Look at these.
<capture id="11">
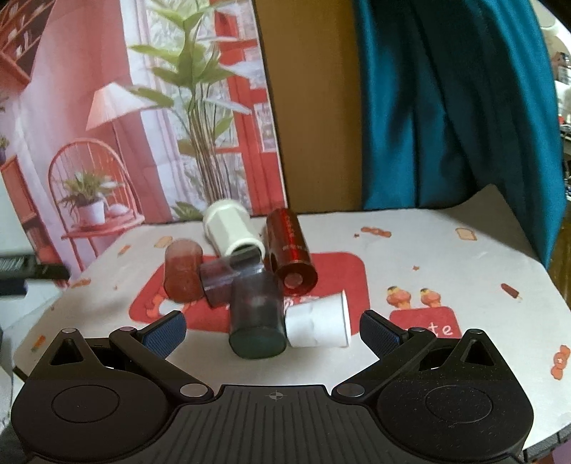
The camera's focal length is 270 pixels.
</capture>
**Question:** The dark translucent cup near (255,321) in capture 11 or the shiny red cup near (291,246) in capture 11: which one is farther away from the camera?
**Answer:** the shiny red cup

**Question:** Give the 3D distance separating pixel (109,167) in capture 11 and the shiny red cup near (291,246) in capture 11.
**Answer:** 73.4 cm

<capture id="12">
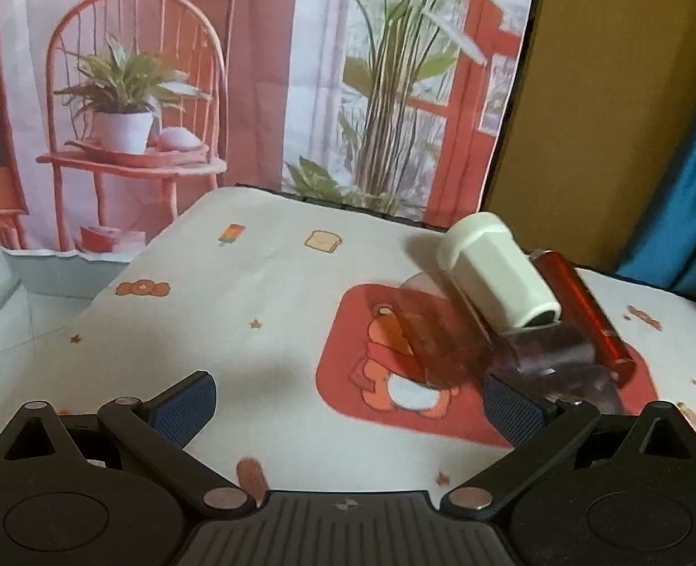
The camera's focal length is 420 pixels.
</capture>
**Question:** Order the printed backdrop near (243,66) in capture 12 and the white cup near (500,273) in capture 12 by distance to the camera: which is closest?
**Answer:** the white cup

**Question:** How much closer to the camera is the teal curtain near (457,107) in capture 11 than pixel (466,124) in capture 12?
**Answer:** 35.8 cm

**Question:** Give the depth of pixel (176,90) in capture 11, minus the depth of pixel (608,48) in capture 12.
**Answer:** 15.7 cm

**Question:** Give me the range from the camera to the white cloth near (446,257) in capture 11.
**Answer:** 38.3 cm

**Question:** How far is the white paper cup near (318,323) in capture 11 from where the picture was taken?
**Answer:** 26.8 cm

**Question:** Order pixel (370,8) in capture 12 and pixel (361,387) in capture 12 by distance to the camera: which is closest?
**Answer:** pixel (361,387) in capture 12

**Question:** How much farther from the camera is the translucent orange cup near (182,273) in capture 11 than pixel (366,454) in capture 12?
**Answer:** 7.5 cm

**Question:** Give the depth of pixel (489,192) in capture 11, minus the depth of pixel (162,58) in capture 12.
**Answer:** -18.1 cm

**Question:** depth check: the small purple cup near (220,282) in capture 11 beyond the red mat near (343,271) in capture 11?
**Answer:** no

